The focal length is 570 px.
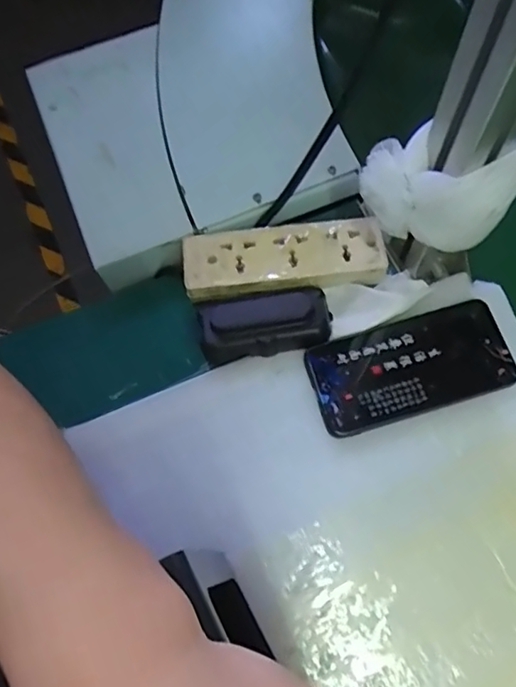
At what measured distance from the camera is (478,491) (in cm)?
41.9

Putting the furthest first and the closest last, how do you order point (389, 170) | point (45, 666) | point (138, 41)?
point (138, 41), point (389, 170), point (45, 666)

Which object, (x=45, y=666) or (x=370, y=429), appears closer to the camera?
(x=45, y=666)

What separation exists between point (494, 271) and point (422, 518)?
0.348 m

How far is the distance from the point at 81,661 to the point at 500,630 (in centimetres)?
32.1

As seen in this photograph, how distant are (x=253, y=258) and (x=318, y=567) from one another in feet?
0.803

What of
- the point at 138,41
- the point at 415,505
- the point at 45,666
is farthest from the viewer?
the point at 138,41

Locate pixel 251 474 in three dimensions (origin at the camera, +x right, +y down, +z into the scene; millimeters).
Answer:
(-5, 100, 436)

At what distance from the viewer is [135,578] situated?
0.676 feet

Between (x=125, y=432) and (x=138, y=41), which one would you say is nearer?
(x=125, y=432)

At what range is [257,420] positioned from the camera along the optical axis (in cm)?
44.7

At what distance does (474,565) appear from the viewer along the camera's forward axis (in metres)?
0.405

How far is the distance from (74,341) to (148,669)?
381mm

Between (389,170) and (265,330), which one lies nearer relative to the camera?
(389,170)

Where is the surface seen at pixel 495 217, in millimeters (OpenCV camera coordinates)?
(159, -85, 376)

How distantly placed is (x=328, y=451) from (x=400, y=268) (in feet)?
0.567

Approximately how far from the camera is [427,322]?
17.90 inches

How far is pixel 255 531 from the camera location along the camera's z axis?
0.418 meters

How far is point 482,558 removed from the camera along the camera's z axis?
0.406m

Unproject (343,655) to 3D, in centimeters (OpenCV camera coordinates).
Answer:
(5.8, 21.2, 39.1)

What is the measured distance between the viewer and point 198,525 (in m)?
0.428

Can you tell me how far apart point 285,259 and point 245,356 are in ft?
0.287

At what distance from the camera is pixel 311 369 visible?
45.2cm
